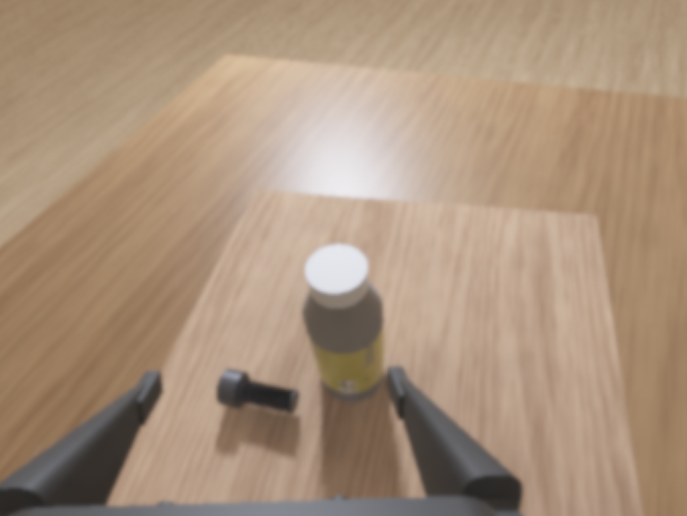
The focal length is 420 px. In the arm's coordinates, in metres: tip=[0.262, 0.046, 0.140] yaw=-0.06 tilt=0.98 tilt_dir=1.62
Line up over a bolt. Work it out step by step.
Bolt: pixel (253, 392)
Spot straight below the gripper: (318, 468)
Gap right in the image ~ -0.038 m
Gap up in the image ~ 0.045 m
Image right, in the arm's axes = (cos(yaw), sin(yaw)) = (cos(-0.06), sin(-0.06)) = (0.998, -0.060)
Image up, in the arm's axes = (-sin(yaw), cos(yaw)) = (0.060, 0.998)
Move = gap right * image right + gap up * image up = -0.038 * (0.998, -0.060) + 0.045 * (0.060, 0.998) = (-0.035, 0.047) m
New position = tip + move = (0.262, 0.046) + (-0.035, 0.047) = (0.227, 0.093) m
Distance to move = sqrt((-0.035)**2 + 0.047**2) = 0.059 m
Lined up already (within 0.02 m)? 0.059 >= 0.02, so no
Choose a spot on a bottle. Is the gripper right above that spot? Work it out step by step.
Bottle: pixel (345, 323)
Spot straight below the gripper: (318, 468)
Gap right in the image ~ 0.027 m
Gap up in the image ~ 0.045 m
Image right, in the arm's axes = (cos(yaw), sin(yaw)) = (cos(-0.06), sin(-0.06)) = (0.998, -0.060)
Image up, in the arm's axes = (-sin(yaw), cos(yaw)) = (0.060, 0.998)
Move = gap right * image right + gap up * image up = 0.027 * (0.998, -0.060) + 0.045 * (0.060, 0.998) = (0.030, 0.043) m
New position = tip + move = (0.262, 0.046) + (0.030, 0.043) = (0.292, 0.089) m
Distance to move = sqrt(0.030**2 + 0.043**2) = 0.052 m
Lined up (within 0.02 m)? 0.052 >= 0.02, so no
